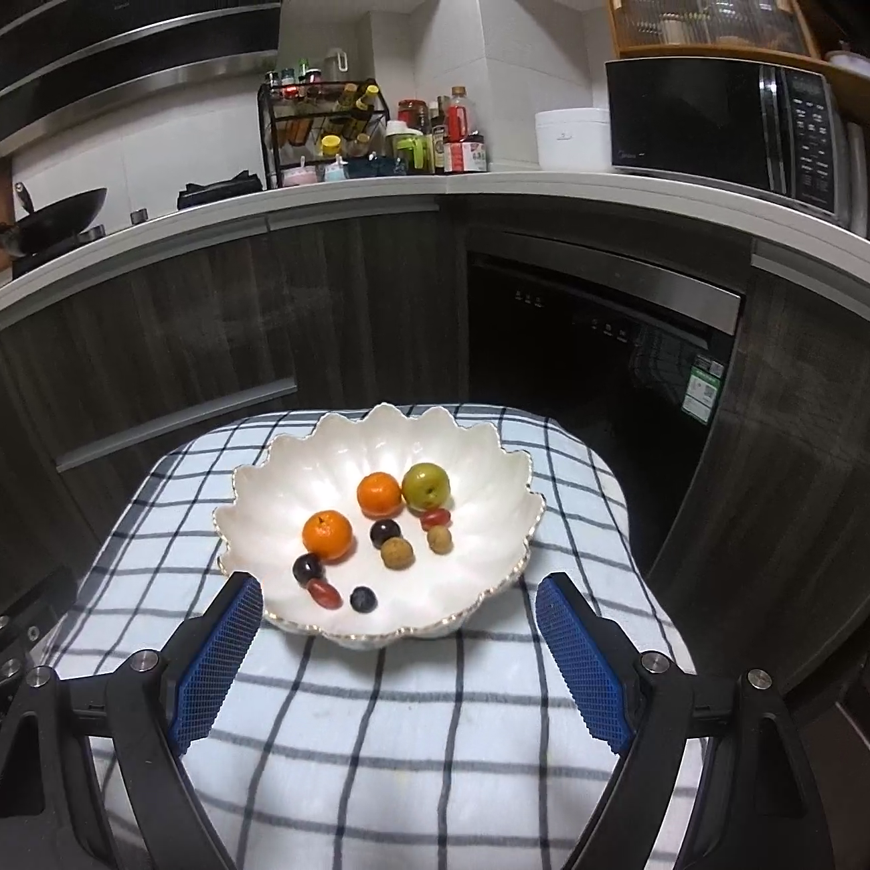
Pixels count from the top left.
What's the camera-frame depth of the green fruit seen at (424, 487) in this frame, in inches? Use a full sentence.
The range from the camera to the green fruit seen at (424, 487) is 15.1 inches.
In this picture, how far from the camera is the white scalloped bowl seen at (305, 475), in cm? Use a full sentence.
The white scalloped bowl seen at (305, 475) appears at a camera distance of 43.2 centimeters.
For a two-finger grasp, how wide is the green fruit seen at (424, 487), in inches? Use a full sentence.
For the green fruit seen at (424, 487), the width is 1.8 inches.
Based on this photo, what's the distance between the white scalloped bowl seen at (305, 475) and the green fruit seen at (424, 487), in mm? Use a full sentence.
The distance of the white scalloped bowl seen at (305, 475) from the green fruit seen at (424, 487) is about 133 millimeters.
